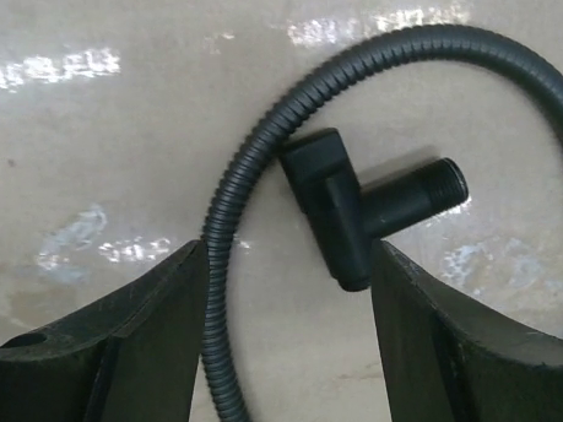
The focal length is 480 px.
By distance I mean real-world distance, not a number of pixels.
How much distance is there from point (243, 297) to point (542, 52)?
0.162m

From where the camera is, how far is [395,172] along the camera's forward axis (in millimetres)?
202

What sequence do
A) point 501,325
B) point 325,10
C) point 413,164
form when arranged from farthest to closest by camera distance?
point 413,164 > point 325,10 > point 501,325

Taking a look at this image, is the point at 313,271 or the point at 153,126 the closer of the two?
the point at 153,126

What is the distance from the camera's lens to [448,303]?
0.308 ft

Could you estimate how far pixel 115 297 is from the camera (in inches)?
3.89

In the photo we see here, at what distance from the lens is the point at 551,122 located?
0.198m

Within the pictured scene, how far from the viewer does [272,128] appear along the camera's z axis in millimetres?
184

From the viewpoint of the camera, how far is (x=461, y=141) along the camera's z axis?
0.199 m

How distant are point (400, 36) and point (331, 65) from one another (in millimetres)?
28

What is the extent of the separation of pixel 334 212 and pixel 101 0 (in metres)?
0.117

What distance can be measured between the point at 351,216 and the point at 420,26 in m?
0.077

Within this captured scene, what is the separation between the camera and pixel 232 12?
7.07 inches

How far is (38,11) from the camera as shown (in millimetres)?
176

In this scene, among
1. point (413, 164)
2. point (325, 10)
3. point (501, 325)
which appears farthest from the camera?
point (413, 164)

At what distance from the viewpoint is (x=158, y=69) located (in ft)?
0.605

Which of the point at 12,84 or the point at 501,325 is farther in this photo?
the point at 12,84

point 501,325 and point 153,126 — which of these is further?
point 153,126

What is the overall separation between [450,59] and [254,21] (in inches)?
3.04

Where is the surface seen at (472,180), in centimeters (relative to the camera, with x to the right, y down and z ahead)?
(8.2, -1.3, 20.4)

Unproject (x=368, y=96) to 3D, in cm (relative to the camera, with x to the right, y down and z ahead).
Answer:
(3.5, -4.6, 19.1)

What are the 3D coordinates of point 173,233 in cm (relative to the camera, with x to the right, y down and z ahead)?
(-4.5, 0.9, 20.4)

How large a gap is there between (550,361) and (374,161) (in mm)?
145
